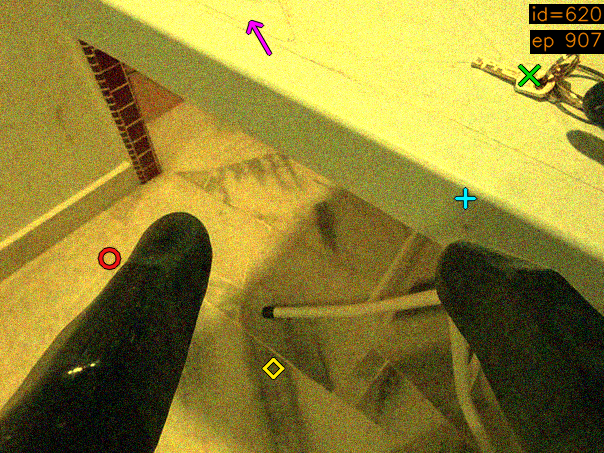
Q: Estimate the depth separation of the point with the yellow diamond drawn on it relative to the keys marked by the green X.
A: ~627 millimeters
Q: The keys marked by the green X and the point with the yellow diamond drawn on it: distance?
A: ~755 millimeters
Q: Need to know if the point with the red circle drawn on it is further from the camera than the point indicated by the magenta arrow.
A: Yes
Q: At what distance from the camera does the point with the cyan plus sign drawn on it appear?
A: ~156 millimeters
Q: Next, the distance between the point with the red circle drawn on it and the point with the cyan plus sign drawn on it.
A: ~943 millimeters
